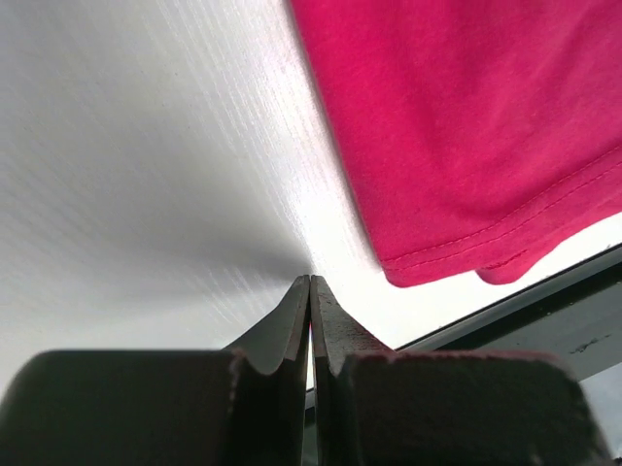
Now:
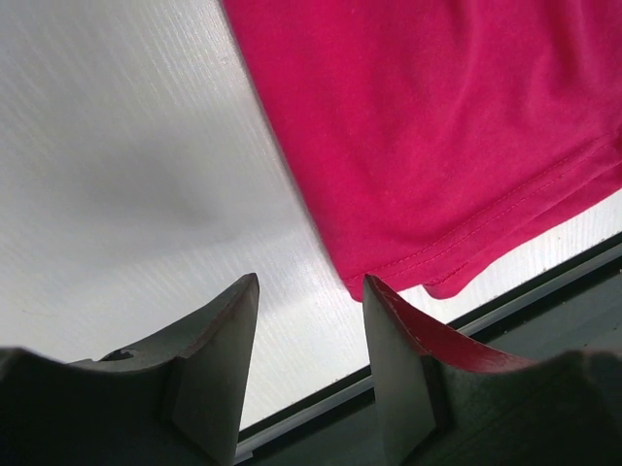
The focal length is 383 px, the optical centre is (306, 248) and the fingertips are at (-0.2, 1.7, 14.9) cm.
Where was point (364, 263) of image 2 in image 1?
[412, 243]
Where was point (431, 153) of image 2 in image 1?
[522, 97]
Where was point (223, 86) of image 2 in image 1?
out of view
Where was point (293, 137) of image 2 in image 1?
[334, 64]
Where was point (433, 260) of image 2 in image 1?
[499, 240]
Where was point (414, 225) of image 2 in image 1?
[480, 195]
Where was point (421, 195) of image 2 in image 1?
[495, 155]
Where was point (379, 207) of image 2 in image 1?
[440, 170]
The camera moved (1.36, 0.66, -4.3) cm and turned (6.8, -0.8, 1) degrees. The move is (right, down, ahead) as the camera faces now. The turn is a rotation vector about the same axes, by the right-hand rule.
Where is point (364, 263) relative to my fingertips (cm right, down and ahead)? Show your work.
In image 1: (412, 243)
Lens distortion: small
With the camera's turn undone = (412, 243) rotated by (-6.8, 0.8, -1) degrees = (419, 287)
Shift in x = 419 - 364 = 55 px
Pixels from centre = 419 - 306 = 113 px
Depth = (focal length * move right - pixels from centre * move ahead) / shift = (383 * 1.36 - 113 * (-4.3)) / 55 = (520.88 - (-485.9)) / 55 = 1006.78 / 55 = 18.3 cm
Right of the camera = (x - centre x) * depth / focal length = (364 - 306) * 18.3 / 383 = 2.8 cm
Down from the camera = (y - centre y) * depth / focal length = (263 - 248) * 18.3 / 383 = 0.7 cm
From the fingertips = (right, down, depth) - fingertips = (2.8, 0.7, 18.3) - (-0.2, 1.7, 14.9) = (3.0, -1.0, 3.4) cm
Is that point where the fingertips would close? no
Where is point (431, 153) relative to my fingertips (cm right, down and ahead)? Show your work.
In image 1: (522, 97)
Lens distortion: small
With the camera's turn undone = (522, 97) rotated by (-6.8, 0.8, -1) degrees = (518, 143)
Shift in x = 518 - 431 = 87 px
Pixels from centre = 518 - 306 = 212 px
Depth = (focal length * move right - pixels from centre * move ahead) / shift = (383 * 1.36 - 212 * (-4.3)) / 87 = (520.88 - (-911.6)) / 87 = 1432.48 / 87 = 16.5 cm
Right of the camera = (x - centre x) * depth / focal length = (431 - 306) * 16.5 / 383 = 5.4 cm
Down from the camera = (y - centre y) * depth / focal length = (153 - 248) * 16.5 / 383 = -4.1 cm
From the fingertips = (right, down, depth) - fingertips = (5.4, -4.1, 16.5) - (-0.2, 1.7, 14.9) = (5.6, -5.8, 1.6) cm
Is that point where the fingertips would close? no
